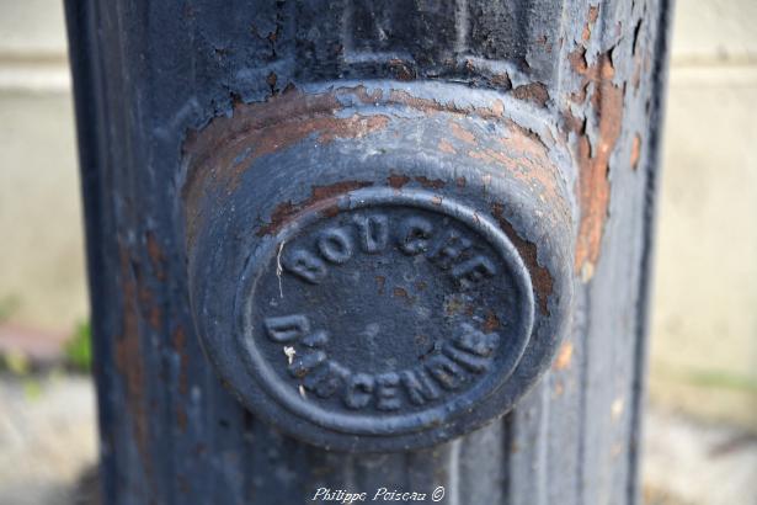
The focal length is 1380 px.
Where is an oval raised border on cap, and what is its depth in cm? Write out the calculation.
Position in the image: (380, 418)
Opposite edges: (243, 356), (528, 277)
Apparent size = √((528 − 243)² + (356 − 277)²) = 296 px
Real size ≈ 11.0 cm
Distance from the camera = focal length × real size / apparent size = 1380 × 11.0 / 296 = 51.3 cm
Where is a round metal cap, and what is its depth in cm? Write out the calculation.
Position in the image: (383, 314)
Opposite edges: (238, 339), (531, 290)
Apparent size = √((531 − 238)² + (339 − 290)²) = 297 px
Real size ≈ 11.0 cm
Distance from the camera = focal length × real size / apparent size = 1380 × 11.0 / 297 = 51.1 cm
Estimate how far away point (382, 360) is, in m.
0.520
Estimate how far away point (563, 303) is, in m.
0.515
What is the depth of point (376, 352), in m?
0.519
